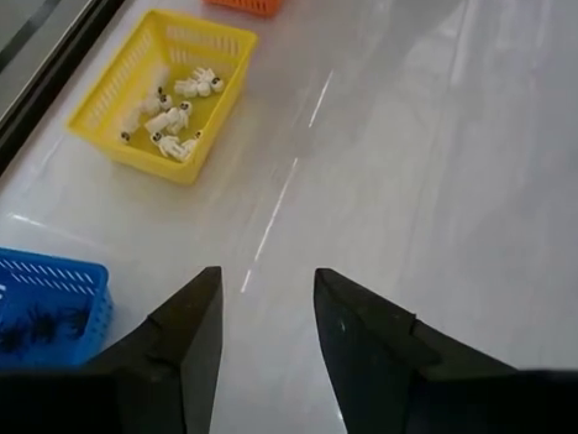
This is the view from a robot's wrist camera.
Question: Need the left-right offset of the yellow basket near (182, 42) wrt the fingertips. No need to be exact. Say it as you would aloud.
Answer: Six centimetres to the left.

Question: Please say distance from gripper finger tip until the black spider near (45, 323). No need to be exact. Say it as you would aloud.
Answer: Twenty-six centimetres.

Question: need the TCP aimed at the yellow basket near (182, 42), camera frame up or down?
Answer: Up.

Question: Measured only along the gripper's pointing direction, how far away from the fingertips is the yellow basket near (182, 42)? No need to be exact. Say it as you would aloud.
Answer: Thirty-three centimetres.

